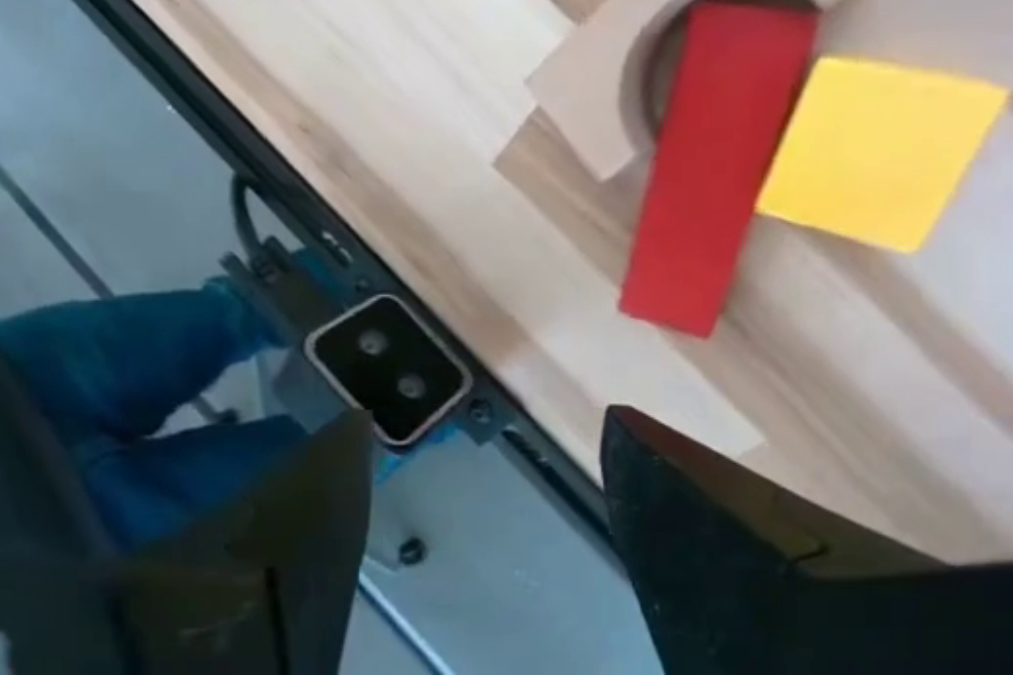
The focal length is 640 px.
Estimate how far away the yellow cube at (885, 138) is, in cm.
11.3
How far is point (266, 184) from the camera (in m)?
0.230
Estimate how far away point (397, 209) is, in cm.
20.9
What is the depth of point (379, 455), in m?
0.182
